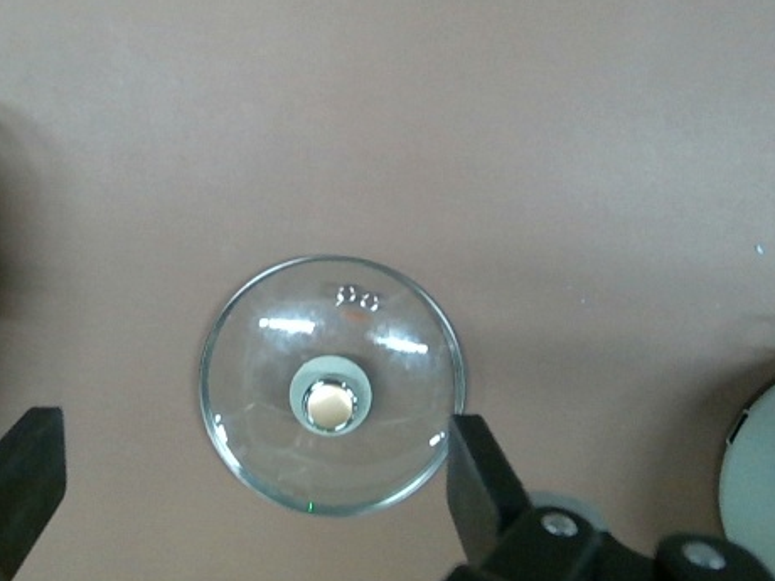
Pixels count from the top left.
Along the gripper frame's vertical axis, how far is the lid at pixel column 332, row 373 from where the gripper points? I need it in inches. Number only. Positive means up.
-5
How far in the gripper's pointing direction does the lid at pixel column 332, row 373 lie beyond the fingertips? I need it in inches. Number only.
15
